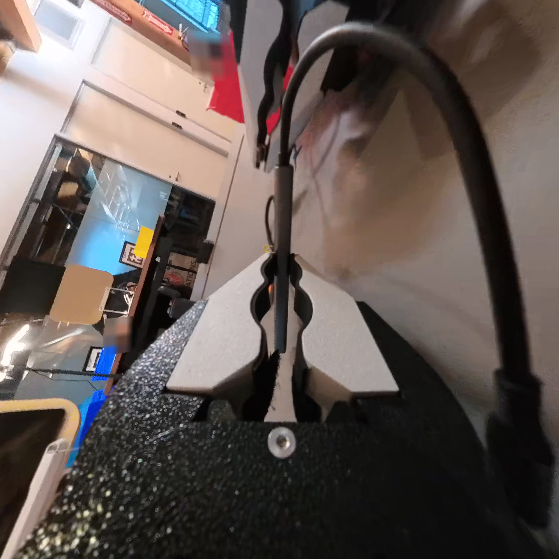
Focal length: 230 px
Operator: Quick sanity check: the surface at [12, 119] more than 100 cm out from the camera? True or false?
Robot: True
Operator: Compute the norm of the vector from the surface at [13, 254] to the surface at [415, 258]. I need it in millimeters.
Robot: Around 4384 mm
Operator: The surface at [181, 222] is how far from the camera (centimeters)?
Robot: Around 395.7 cm
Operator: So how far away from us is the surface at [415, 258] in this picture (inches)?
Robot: Around 4.5 in
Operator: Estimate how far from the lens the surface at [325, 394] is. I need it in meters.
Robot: Around 0.069 m
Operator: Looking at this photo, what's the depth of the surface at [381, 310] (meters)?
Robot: Around 0.123 m
